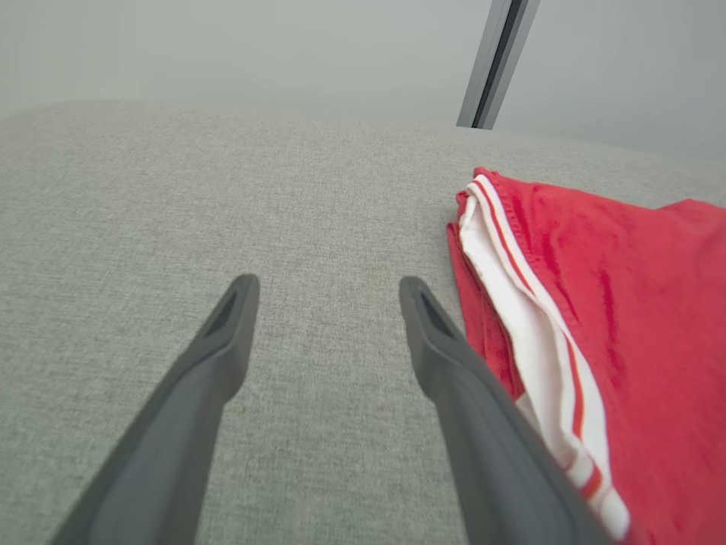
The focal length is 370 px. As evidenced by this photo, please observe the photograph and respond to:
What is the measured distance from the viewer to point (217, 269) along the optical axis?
0.19 m

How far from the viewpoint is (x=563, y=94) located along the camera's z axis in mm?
655

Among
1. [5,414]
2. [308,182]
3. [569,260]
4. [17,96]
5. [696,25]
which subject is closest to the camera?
[5,414]

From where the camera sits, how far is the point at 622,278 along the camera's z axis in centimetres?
18.2

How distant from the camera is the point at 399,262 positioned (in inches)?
8.02

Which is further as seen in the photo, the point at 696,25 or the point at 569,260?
the point at 696,25

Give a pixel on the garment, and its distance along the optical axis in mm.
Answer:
(653,332), 164 mm

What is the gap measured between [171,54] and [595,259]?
69.8 centimetres

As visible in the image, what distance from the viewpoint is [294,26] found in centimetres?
56.6

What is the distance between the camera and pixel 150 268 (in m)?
0.18

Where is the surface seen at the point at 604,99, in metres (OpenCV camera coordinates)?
(0.427, -0.306, 0.657)

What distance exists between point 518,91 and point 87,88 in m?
0.78

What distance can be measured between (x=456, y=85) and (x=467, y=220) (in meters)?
0.54

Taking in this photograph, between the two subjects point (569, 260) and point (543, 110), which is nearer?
point (569, 260)

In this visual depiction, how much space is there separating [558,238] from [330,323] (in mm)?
124

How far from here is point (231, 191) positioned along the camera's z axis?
238mm

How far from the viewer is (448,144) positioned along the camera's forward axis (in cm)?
33.6

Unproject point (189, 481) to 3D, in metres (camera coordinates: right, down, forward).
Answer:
(-0.030, 0.036, 0.062)
